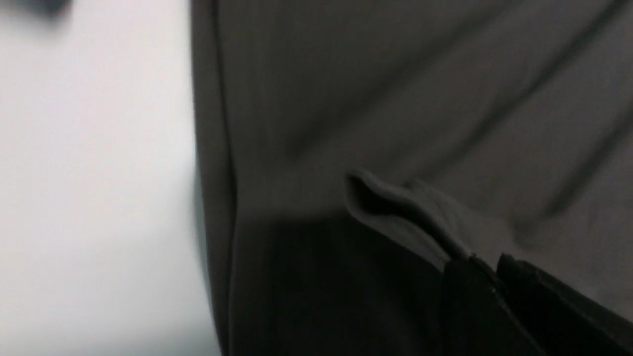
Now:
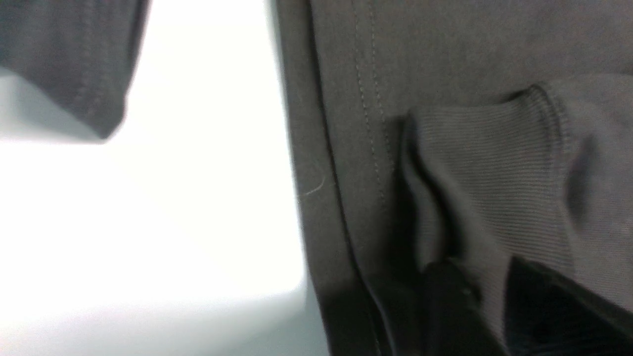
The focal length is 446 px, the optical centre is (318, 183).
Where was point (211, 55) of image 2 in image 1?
[134, 17]
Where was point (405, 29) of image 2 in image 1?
[278, 15]
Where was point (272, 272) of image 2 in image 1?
[172, 172]
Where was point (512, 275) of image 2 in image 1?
on the gripper
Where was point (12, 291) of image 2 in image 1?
out of view
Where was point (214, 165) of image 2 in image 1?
[132, 94]
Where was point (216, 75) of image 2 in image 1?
[138, 31]
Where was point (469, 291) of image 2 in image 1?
on the gripper
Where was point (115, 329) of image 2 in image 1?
[51, 201]
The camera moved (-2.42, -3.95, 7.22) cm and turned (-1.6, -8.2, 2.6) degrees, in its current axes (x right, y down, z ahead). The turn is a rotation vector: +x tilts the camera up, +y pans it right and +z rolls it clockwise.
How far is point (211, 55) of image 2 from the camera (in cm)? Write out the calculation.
Same point in image 1: (134, 17)
Lens distortion: small
With the camera's turn undone = (134, 17) rotated by (1.6, 8.2, -2.6) degrees = (196, 18)
Parallax in y = 18 - 55 = -37 px
Pixels from centre = 18 - 183 = -165 px
Depth = (focal length * move down - pixels from centre * move ahead) / parallax = (446 * (-3.95) - (-165) * 7.22) / (-37) = (-1761.7 - (-1191.3)) / (-37) = -570.4 / (-37) = 15.4 cm
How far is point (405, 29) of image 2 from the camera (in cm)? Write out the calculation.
Same point in image 1: (278, 15)
Lens distortion: small
With the camera's turn undone = (278, 15) rotated by (1.6, 8.2, -2.6) degrees = (334, 2)
Parallax in x = 334 - 405 = -71 px
Pixels from centre = 334 - 318 = 16 px
Depth = (focal length * move right - pixels from centre * move ahead) / parallax = (446 * (-2.42) - 16 * 7.22) / (-71) = (-1079.32 - 115.52) / (-71) = -1194.84 / (-71) = 16.8 cm
